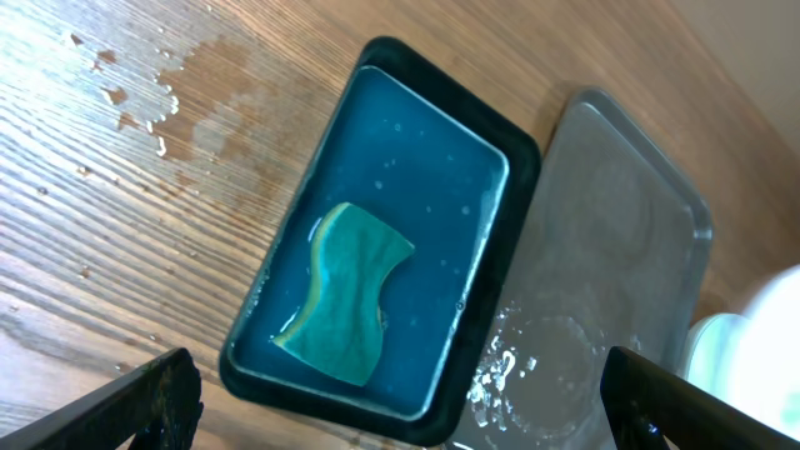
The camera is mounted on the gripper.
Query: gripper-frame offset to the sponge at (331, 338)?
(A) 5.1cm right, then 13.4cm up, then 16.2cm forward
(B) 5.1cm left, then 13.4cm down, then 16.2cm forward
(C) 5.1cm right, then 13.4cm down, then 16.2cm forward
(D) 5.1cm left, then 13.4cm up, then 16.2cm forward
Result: (B)
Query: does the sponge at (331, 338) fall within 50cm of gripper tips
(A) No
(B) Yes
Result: (B)
